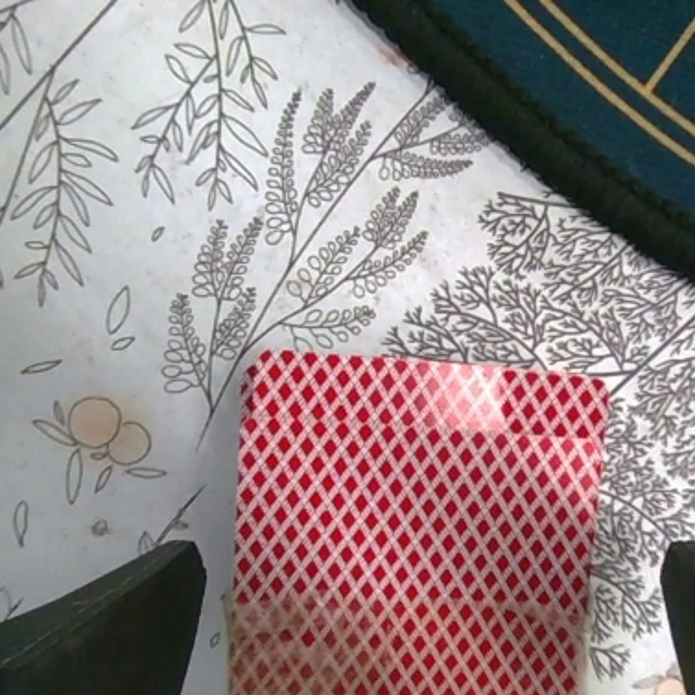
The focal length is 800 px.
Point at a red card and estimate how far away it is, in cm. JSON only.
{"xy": [415, 524], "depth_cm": 14.1}
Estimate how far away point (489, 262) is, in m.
0.156
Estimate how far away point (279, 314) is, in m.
0.153
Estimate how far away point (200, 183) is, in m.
0.149
